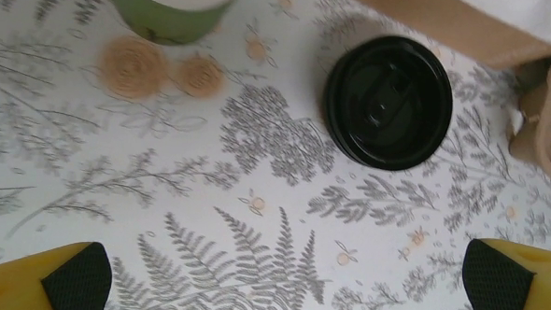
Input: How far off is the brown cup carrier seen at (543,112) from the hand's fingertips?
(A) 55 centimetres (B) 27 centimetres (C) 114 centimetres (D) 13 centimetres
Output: B
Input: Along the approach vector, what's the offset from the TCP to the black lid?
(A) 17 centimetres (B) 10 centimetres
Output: A
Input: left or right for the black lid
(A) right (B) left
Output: A
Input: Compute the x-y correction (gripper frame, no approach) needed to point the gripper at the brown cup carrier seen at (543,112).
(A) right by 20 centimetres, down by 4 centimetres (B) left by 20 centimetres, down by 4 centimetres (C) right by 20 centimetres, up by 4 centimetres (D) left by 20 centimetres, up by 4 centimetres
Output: A
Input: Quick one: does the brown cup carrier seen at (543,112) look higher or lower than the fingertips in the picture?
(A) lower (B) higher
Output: B
